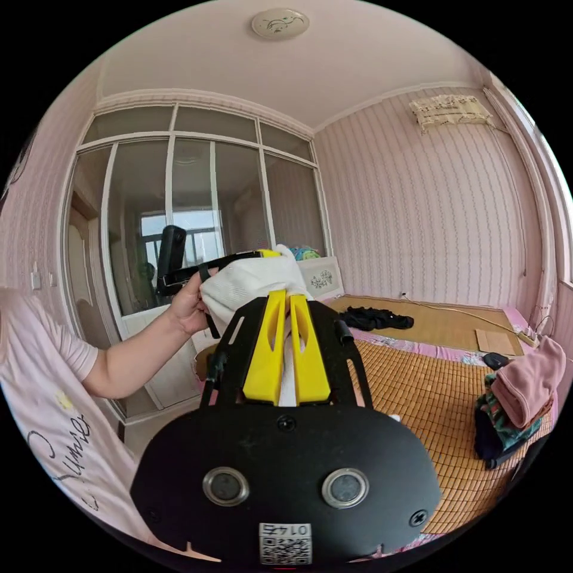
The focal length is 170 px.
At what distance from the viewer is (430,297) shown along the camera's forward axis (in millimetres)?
1763

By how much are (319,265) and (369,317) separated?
4.012ft

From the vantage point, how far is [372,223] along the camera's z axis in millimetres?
2126

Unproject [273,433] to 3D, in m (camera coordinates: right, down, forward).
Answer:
(-0.004, 0.045, 0.042)

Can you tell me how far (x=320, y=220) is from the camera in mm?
2673

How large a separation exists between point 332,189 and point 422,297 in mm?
2163

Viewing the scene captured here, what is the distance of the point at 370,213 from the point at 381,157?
0.868 m

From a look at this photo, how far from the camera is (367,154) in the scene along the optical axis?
5.781 ft

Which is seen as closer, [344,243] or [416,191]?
[416,191]

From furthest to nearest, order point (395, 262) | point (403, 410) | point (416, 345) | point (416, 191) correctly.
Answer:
point (395, 262) → point (416, 191) → point (416, 345) → point (403, 410)

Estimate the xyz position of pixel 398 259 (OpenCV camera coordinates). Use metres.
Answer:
(1.576, -0.443, 1.987)

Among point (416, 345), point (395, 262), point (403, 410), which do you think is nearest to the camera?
point (403, 410)

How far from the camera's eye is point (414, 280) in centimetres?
188.6

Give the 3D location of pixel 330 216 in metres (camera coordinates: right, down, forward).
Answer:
(0.769, -1.267, 2.612)

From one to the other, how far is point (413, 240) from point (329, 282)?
1438mm

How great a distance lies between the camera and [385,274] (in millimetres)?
2211

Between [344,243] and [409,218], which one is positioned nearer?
[409,218]

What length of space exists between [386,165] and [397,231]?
95.5 centimetres

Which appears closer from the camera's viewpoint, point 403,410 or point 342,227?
point 403,410

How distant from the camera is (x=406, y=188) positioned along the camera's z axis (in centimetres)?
157.5

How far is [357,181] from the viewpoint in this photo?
2059 mm

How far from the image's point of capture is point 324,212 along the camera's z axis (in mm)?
2615

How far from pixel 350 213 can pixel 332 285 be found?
1210 millimetres
